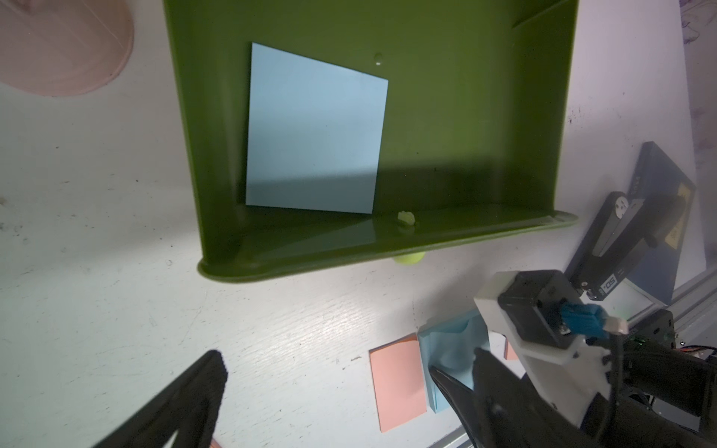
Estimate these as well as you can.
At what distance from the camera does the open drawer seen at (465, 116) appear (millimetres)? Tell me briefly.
Looking through the camera, the open drawer seen at (465, 116) is about 167 millimetres away.
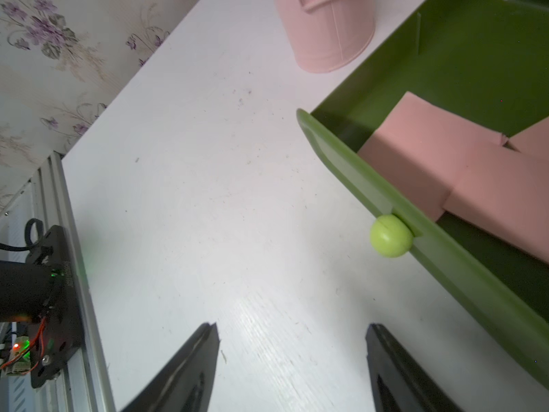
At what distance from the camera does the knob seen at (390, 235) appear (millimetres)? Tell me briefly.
Looking through the camera, the knob seen at (390, 235) is about 125 millimetres away.
